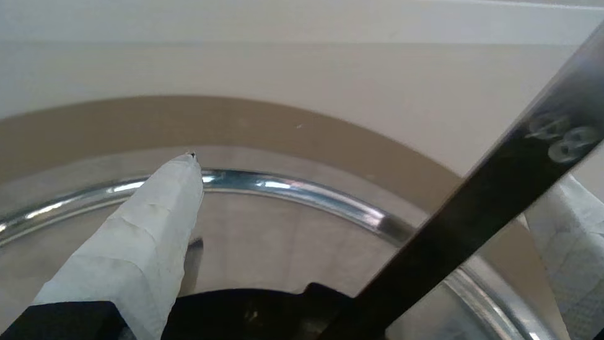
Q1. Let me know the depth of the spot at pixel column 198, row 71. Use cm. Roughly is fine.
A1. 20 centimetres

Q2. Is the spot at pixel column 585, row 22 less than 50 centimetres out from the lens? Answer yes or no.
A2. yes

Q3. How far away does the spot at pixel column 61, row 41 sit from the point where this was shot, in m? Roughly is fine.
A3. 0.20 metres

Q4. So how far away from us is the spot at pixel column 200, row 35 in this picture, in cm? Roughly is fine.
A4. 22 centimetres

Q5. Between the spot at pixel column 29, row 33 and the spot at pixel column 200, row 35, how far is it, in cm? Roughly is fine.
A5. 8 centimetres

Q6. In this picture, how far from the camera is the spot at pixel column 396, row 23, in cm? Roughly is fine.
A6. 24 centimetres

